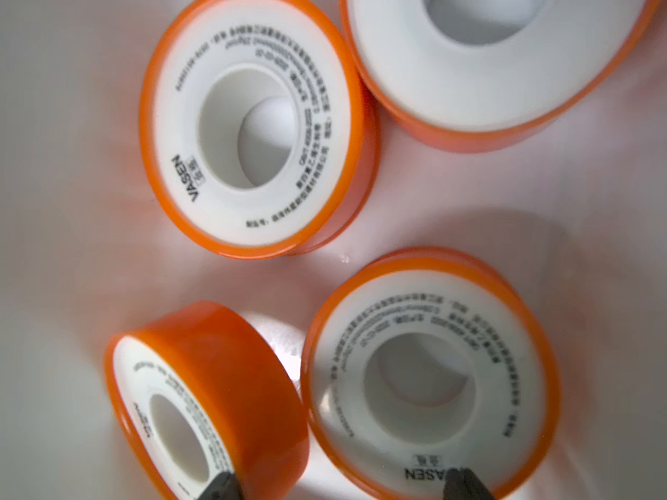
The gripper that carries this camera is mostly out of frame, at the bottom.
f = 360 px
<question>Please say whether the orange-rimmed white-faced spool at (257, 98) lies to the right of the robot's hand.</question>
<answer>no</answer>
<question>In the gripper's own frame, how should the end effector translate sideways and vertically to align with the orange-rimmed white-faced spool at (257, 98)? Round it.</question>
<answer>left by 3 cm, up by 9 cm</answer>
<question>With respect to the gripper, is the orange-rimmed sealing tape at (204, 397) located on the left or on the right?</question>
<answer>left</answer>
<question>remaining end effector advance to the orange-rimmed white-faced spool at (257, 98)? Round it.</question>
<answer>6 cm</answer>
